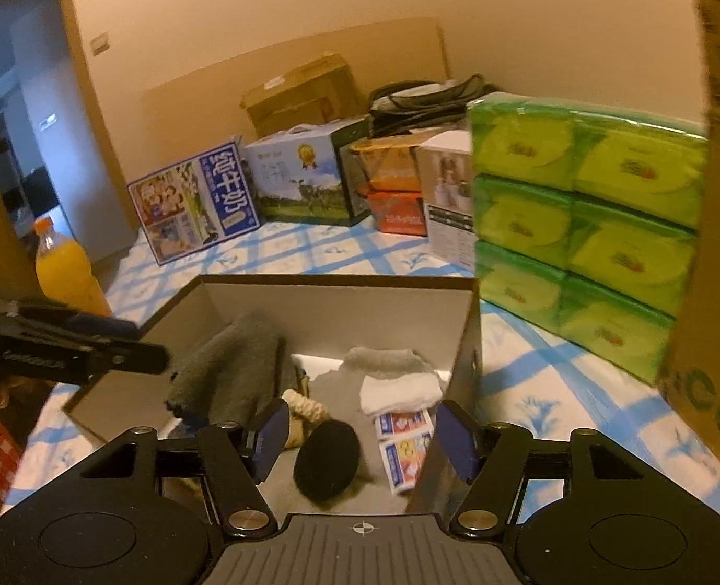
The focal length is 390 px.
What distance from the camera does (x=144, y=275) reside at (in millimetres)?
862

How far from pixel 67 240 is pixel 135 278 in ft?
1.418

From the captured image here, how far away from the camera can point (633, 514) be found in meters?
0.051

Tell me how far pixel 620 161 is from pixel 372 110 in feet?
3.993

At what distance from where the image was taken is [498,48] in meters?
1.144

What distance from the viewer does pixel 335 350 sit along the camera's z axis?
44.1 centimetres

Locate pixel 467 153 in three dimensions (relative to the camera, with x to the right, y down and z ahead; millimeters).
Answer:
(134, -176, 456)

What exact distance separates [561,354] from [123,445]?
1.335ft

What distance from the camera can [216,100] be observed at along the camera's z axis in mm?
1404

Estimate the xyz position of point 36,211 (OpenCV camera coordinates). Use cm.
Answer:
(-267.8, -71.4, 236.4)

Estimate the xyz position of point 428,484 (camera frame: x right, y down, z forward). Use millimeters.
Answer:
(38, 105, 193)

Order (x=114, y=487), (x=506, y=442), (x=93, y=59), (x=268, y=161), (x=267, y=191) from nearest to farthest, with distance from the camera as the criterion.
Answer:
(x=114, y=487), (x=506, y=442), (x=268, y=161), (x=267, y=191), (x=93, y=59)

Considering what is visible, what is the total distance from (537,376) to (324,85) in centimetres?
131.7

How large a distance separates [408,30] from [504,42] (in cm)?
53.8

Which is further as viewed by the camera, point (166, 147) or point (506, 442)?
point (166, 147)

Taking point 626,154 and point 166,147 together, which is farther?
point 166,147

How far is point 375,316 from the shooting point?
1.275 feet

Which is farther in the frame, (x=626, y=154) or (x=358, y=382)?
(x=358, y=382)

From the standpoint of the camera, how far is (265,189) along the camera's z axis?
2.924ft

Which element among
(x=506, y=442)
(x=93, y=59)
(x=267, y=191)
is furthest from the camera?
(x=93, y=59)

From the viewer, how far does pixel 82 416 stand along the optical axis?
12.01 inches

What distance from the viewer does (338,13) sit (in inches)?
54.15

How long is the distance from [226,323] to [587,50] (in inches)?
42.68
